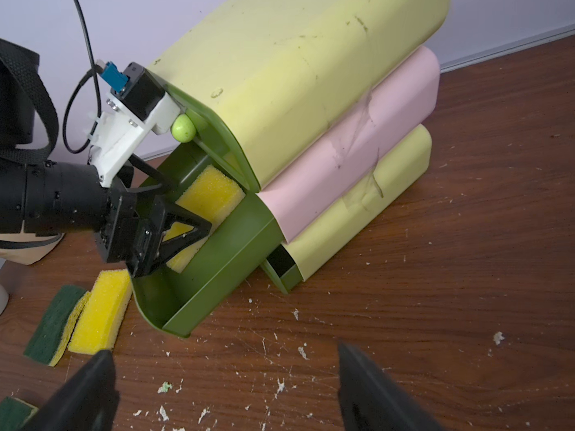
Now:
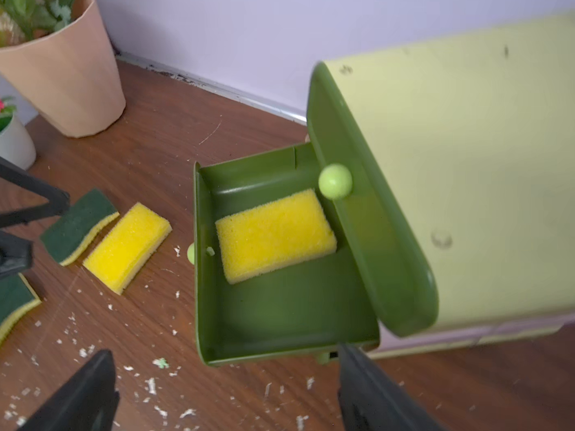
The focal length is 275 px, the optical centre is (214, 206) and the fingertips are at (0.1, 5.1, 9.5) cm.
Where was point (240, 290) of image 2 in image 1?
[187, 272]
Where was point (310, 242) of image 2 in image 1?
[225, 200]
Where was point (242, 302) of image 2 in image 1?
[193, 280]
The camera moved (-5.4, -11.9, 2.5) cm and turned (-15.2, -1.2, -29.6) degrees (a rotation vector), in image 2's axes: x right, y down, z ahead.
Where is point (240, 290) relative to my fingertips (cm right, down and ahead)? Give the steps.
Same point in image 1: (187, 272)
Lens distortion: small
Without the rotation = (187, 272) rotated by (15.2, 1.2, 29.6) degrees = (183, 181)
Shift in y = 181 - 290 = -109 px
Pixels from centre = 181 - 206 = -25 px
Depth = (focal length · move down - pixels from centre · move ahead) / shift = (275 · (-11.9) - (-25) · 2.5) / (-109) = (-3272.5 - (-62.5)) / (-109) = -3210 / (-109) = 29.4 cm
Right of the camera ≈ 2.8 cm
Down from the camera ≈ 8.4 cm
From the fingertips = (right, down, depth) - fingertips = (2.8, 8.4, 29.4) - (0.1, 5.1, 9.5) = (2.7, 3.3, 19.9) cm
Would the fingertips close on that exact spot? no
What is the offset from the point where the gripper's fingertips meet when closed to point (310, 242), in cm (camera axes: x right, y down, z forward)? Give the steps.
Same point in image 1: (225, 200)
Lens distortion: small
Without the rotation = (225, 200) rotated by (15.2, 1.2, 29.6) degrees = (252, 136)
Shift in y = 136 - 242 = -106 px
Pixels from centre = 136 - 206 = -70 px
Depth = (focal length · move down - pixels from centre · move ahead) / shift = (275 · (-11.9) - (-70) · 2.5) / (-106) = (-3272.5 - (-175)) / (-106) = -3097.5 / (-106) = 29.2 cm
Right of the camera ≈ 10.2 cm
Down from the camera ≈ 3.6 cm
From the fingertips = (right, down, depth) - fingertips = (10.2, 3.6, 29.2) - (0.1, 5.1, 9.5) = (10.1, -1.5, 19.7) cm
Would the fingertips close on that exact spot? no
